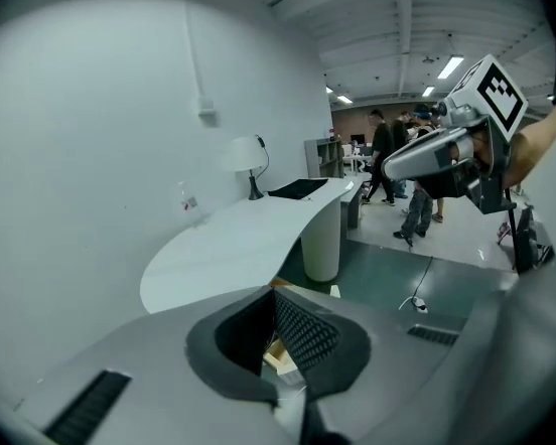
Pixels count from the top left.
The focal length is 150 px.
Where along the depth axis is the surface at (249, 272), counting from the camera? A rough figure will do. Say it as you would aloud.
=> forty centimetres
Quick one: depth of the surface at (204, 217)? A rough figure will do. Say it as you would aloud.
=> seventy-nine centimetres
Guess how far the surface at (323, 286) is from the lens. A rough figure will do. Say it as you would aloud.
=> one hundred seventeen centimetres
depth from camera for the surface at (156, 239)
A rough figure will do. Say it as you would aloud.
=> sixty-one centimetres
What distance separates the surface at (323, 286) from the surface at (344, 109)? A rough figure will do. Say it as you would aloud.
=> five hundred sixty-two centimetres
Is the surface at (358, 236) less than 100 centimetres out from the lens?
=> no
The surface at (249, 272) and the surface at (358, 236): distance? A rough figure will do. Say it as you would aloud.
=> one hundred ninety-eight centimetres
